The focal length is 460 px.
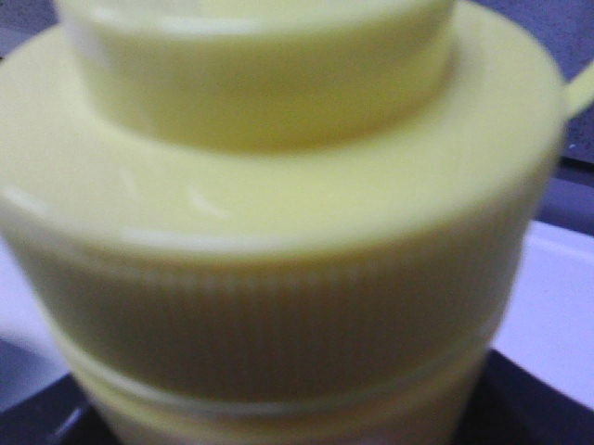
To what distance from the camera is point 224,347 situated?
0.067 meters

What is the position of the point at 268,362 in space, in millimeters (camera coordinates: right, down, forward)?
(-3, 17, 50)

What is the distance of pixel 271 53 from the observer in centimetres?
6.0

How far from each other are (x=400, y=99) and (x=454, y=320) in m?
0.038

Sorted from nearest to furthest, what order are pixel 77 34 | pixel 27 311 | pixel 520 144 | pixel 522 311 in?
pixel 77 34
pixel 520 144
pixel 27 311
pixel 522 311

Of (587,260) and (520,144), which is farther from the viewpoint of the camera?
(587,260)

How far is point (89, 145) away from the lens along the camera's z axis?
68mm

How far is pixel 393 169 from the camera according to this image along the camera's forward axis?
2.75 inches

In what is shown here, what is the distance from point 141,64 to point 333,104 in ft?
0.091

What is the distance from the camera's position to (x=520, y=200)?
0.140m

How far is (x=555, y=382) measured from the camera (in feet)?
0.757

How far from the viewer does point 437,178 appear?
76mm

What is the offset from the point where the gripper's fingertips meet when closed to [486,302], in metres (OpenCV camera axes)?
(0.049, -0.007, 0.008)

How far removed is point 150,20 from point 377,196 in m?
0.040

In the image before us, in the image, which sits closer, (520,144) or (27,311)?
(520,144)

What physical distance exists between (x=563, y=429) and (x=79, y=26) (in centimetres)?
8.6

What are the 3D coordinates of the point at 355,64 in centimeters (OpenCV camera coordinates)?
(0.9, -2.3, 7.0)

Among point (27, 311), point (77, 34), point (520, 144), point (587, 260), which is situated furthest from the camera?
point (587, 260)

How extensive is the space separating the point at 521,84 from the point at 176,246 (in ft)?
0.392

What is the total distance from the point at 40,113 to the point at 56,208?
27 millimetres

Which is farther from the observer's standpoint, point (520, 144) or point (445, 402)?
point (520, 144)

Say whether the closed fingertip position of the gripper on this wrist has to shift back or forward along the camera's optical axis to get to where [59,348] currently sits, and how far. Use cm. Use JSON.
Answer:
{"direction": "forward", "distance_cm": 9.1}

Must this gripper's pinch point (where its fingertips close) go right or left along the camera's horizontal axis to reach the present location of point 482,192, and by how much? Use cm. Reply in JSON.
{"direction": "right", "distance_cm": 3.5}

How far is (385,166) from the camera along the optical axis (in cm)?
6.9

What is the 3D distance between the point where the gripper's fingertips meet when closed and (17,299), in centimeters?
17.6

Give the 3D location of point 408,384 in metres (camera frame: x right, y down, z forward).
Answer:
(0.019, 0.029, 0.076)

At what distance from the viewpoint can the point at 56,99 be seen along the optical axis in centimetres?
8.0
